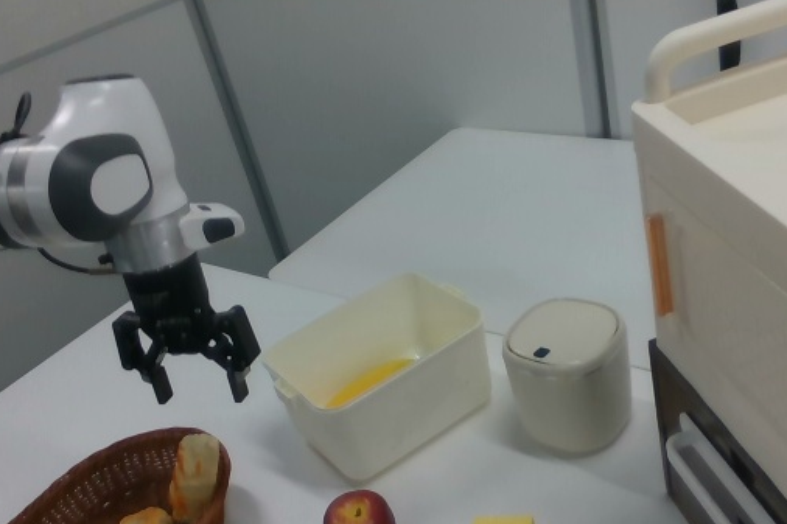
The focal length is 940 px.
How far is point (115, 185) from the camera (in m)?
0.816
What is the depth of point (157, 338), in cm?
97.2
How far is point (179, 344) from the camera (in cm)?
98.0
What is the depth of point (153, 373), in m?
1.013
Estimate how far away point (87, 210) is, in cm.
79.6
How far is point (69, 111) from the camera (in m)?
0.833
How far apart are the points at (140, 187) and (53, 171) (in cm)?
8.1
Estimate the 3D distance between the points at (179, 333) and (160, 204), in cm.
14.1
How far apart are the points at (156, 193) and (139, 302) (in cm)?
11.6
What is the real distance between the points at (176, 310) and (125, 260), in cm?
7.0
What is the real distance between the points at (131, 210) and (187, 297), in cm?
13.4
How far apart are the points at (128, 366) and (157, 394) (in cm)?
4.3
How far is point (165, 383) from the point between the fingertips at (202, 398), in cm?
4.7
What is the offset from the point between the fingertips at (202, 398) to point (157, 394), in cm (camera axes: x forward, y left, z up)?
-0.1, 4.8, 0.5
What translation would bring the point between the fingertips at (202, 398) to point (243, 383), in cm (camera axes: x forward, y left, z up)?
-3.0, -4.9, 1.9
